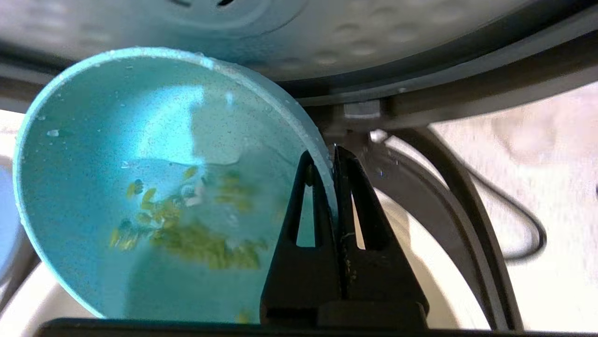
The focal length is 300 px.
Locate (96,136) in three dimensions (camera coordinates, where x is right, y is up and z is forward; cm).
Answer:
(-9.5, 1.5, 13.8)

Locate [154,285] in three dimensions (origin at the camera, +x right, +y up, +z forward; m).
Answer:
(-0.077, -0.060, 0.156)

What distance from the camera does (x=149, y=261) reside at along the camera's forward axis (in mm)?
158

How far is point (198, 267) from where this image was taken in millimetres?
161

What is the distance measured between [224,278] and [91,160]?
0.288 feet

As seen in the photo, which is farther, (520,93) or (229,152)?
(229,152)

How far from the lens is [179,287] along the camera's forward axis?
0.158m

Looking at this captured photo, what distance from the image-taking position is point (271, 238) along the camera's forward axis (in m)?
0.155

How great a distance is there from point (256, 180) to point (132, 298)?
86 millimetres

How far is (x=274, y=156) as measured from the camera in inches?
5.78

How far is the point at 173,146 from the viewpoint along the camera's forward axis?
153 mm

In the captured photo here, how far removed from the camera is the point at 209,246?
16.1cm

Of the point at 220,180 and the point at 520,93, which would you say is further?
the point at 220,180

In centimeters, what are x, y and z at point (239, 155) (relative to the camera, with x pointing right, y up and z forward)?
(-3.1, 0.7, 15.1)

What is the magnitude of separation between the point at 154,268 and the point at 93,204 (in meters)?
0.045

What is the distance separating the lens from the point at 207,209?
0.524ft

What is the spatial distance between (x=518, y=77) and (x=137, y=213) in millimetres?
180

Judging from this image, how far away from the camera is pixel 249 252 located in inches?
6.21

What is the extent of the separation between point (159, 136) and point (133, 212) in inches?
1.70
